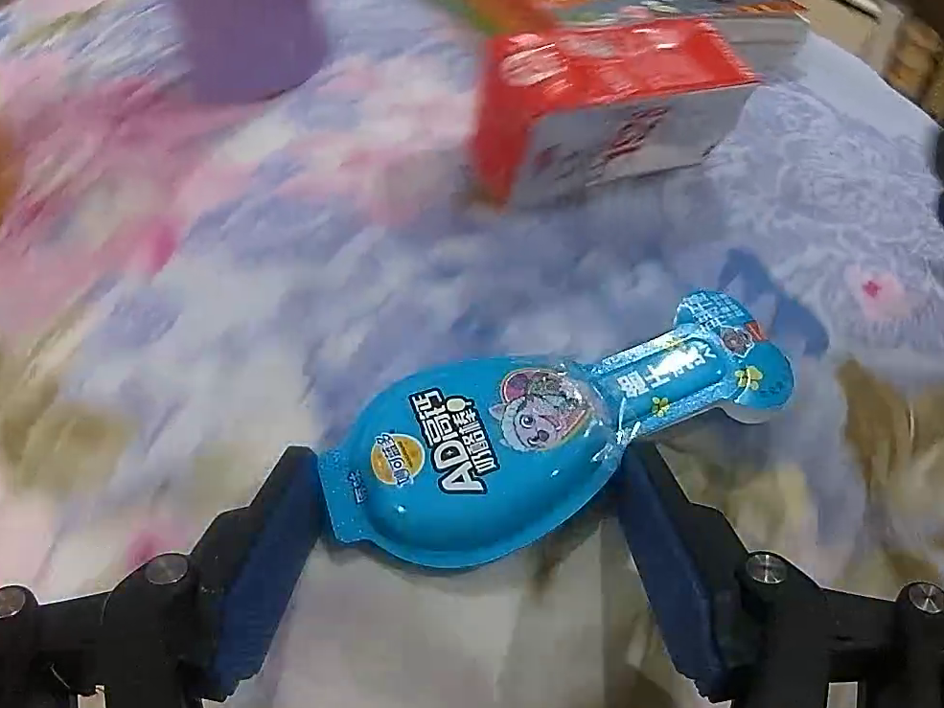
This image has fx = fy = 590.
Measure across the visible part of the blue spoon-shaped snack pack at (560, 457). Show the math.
True span ≈ 3.2 cm
Endpoints: (532, 357), (577, 515)
Apparent span = √((577 − 532)² + (515 − 357)²) = 164 px
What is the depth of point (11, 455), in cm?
11.9
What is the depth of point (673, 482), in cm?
9.6
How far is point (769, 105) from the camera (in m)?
0.22
